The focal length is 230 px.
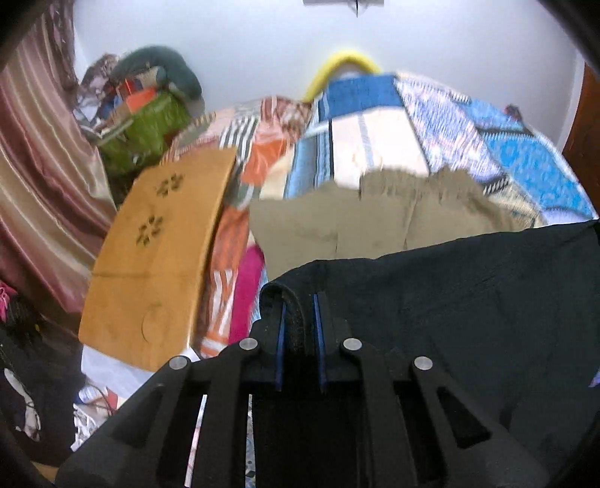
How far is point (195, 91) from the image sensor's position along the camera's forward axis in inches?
40.22

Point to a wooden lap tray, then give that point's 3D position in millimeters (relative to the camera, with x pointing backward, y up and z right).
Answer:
(157, 255), at (-352, -22, -254)

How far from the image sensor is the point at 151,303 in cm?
30.2

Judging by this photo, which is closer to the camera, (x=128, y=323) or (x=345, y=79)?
(x=128, y=323)

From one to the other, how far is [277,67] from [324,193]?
114.5 cm

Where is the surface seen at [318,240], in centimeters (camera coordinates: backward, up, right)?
(-23.6, 0.3, 1.8)

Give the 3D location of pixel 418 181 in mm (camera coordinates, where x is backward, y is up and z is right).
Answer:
(-265, 80, 152)

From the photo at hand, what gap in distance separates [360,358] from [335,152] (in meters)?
0.378

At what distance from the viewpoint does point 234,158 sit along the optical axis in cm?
48.3

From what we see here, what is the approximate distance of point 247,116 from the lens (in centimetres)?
65.5

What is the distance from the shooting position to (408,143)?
35.0cm

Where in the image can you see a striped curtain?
(41,180)

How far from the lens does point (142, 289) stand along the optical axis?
0.318m

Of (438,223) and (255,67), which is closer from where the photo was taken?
(438,223)

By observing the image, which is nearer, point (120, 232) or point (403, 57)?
point (120, 232)

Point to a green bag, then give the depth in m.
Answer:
(147,131), 0.850 m

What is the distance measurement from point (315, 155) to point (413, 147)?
0.596 feet

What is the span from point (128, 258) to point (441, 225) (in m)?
0.519

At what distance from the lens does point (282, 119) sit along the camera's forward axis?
2.127 ft

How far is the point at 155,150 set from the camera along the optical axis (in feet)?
3.093

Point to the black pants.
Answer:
(468, 300)
